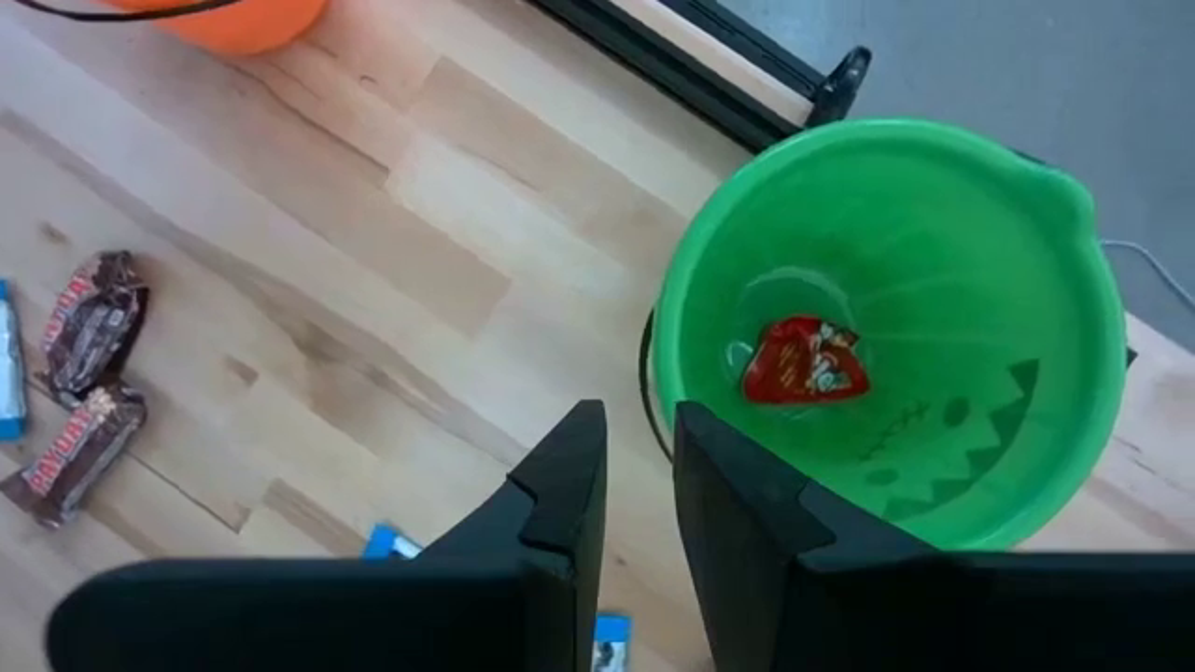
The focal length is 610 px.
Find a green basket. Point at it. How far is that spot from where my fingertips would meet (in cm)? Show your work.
Where the fingertips would meet: at (653, 435), depth ≈ 10.9 cm
Green basket: at (971, 245), depth ≈ 25.6 cm
Forward = object depth - fingertip depth = 25.6 - 10.9 = 14.7 cm
Right of the fingertips ≈ 15.0 cm
Down from the fingertips ≈ -5.5 cm
Distance = √(forward² + right² + down²) = √(14.7² + 15.0² + (-5.5)²) = 21.7 cm
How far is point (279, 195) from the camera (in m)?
0.36
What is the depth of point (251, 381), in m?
0.36
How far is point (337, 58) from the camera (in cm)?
36.2
